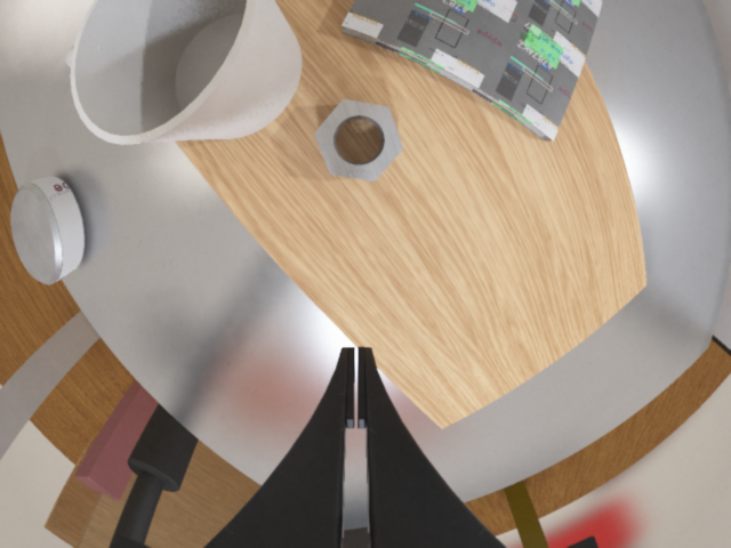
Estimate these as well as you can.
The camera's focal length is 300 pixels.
> You're looking through the wrist camera. How would you move to aim straight at the mug @ (182, 67)?
left: 10.3 centimetres, then up: 12.8 centimetres
> Looking at this frame, how far are the fingertips from the nut @ (362, 111)?
about 10.9 centimetres
> how far to strafe and how far to raise or lower to aim at the can @ (47, 228)
left: 22.3 centimetres, then up: 4.7 centimetres
